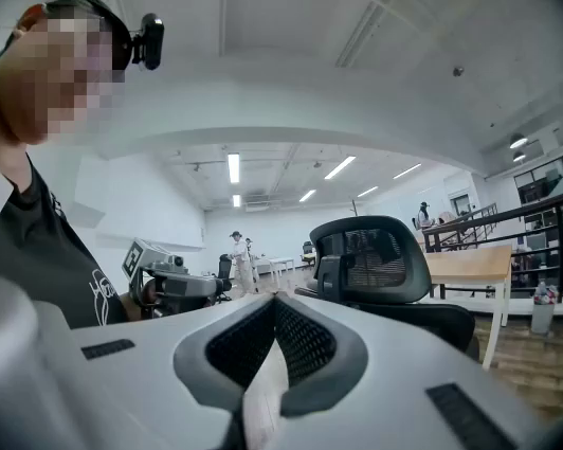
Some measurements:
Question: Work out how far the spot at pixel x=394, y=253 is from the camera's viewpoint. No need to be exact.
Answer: 30 cm

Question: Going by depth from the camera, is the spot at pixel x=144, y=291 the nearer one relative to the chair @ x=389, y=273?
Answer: yes

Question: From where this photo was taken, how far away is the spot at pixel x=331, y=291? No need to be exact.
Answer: 35 cm

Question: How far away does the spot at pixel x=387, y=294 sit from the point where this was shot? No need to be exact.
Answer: 28 cm

